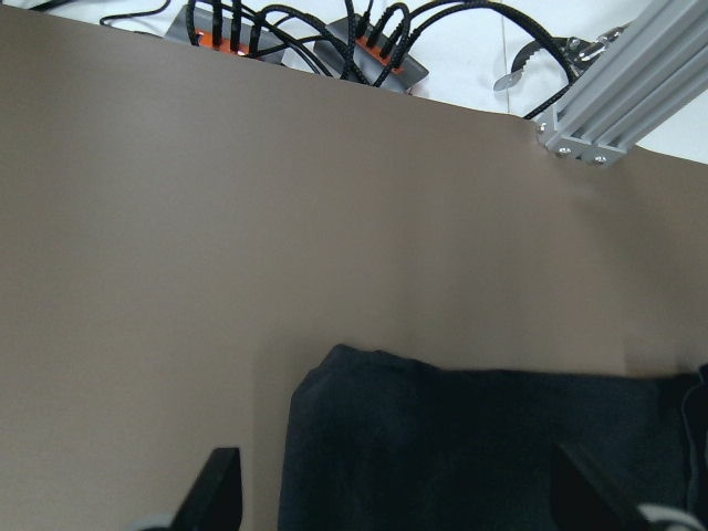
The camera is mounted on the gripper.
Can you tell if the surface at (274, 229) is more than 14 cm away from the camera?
yep

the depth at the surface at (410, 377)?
31.9 cm

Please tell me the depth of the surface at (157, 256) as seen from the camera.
31.8 cm

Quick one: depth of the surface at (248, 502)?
27.3 cm

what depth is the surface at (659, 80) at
35.5 cm

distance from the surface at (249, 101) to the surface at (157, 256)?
14.1 cm

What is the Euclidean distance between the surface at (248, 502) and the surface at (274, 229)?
16.8 cm

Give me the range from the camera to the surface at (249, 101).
38.4 cm

